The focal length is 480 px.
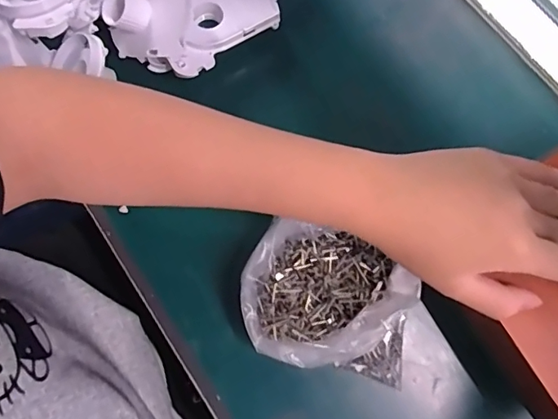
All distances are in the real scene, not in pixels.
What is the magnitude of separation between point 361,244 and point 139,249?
6.31 inches

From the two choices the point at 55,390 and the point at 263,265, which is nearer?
the point at 55,390

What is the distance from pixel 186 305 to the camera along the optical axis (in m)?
0.357

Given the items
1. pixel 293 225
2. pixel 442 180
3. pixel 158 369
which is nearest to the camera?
pixel 442 180

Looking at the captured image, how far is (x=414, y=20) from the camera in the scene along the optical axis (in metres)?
0.401

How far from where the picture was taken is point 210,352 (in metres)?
0.359

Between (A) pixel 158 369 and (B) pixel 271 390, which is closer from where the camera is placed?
(B) pixel 271 390

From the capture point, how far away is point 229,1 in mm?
363

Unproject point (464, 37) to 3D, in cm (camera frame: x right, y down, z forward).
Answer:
(15.5, -14.5, 40.5)

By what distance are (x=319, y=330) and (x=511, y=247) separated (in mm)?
130

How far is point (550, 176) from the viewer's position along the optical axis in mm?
288

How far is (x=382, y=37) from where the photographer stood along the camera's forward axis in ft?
1.299

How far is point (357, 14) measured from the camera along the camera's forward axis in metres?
0.391

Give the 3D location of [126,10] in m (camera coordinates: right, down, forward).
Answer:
(-0.109, -0.143, 0.324)

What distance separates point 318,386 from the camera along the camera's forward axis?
0.364 metres

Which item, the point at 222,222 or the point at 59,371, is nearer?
the point at 59,371

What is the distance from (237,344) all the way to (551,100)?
310mm

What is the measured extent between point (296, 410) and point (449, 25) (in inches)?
12.76

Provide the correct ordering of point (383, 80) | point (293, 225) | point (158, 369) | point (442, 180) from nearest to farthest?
point (442, 180) → point (293, 225) → point (383, 80) → point (158, 369)

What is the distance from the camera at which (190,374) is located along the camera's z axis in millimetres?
356

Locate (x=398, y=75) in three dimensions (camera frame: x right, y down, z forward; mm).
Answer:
(98, -111, 397)

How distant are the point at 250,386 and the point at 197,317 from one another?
60 mm

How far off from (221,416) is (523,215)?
0.234 metres
